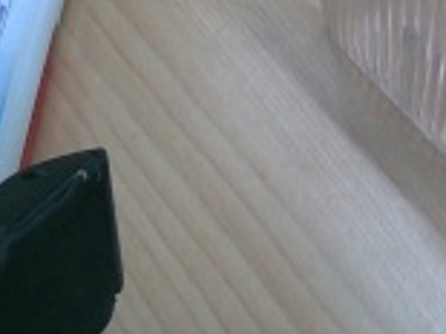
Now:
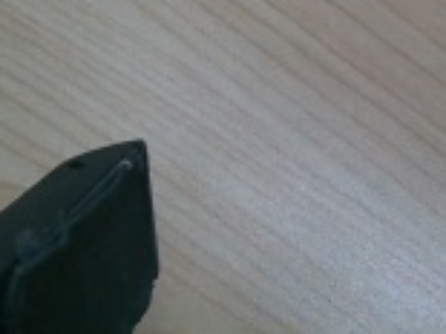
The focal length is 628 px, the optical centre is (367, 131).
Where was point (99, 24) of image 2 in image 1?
out of view
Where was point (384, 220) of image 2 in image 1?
out of view
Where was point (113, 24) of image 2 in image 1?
out of view
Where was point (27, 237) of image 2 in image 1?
on the gripper
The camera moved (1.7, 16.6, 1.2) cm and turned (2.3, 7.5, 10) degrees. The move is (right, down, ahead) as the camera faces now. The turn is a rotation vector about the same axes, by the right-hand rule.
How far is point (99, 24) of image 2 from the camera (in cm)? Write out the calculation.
Same point in image 1: out of view, so can't triangulate
Depth: about 14.5 cm
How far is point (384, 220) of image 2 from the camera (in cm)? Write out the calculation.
Same point in image 1: out of view, so can't triangulate
Depth: about 12.6 cm
